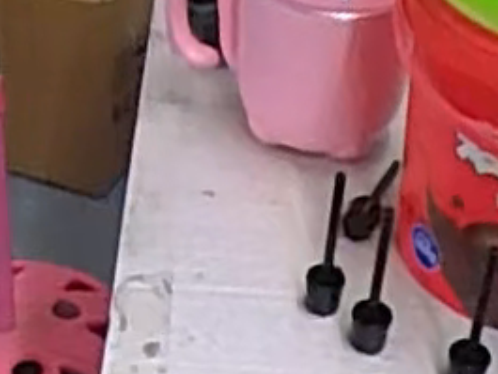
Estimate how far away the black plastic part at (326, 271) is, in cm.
46.3
